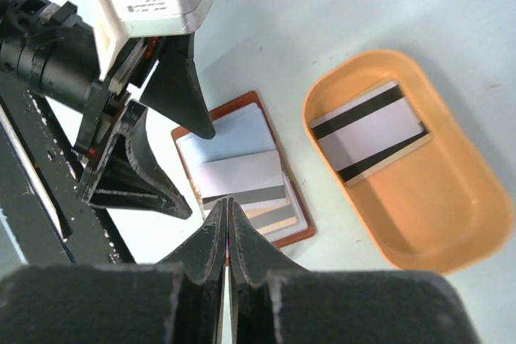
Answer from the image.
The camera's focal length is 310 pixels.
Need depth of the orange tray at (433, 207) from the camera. ~27.7 cm
